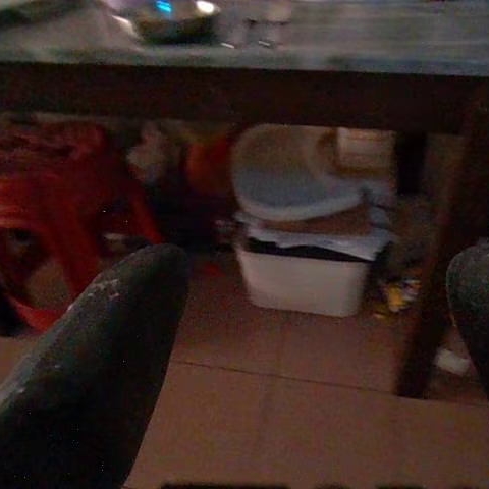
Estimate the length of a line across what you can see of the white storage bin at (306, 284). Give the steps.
True size ≈ 29.9 cm
Opposite edges: (241, 275), (363, 292)
Size in pixels = √((363 − 241)² + (292 − 275)²) = 123 px
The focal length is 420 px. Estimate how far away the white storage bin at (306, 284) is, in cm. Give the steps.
Distance from the camera = focal length × true size / size in pixels = 420 × 29.9 / 123 = 102.1 cm
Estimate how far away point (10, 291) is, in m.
0.974
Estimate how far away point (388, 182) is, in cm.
98.8
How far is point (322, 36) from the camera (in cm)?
50.1
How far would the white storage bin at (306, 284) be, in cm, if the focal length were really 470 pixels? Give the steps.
Distance from the camera = focal length × true size / size in pixels = 470 × 29.9 / 123 = 114.3 cm
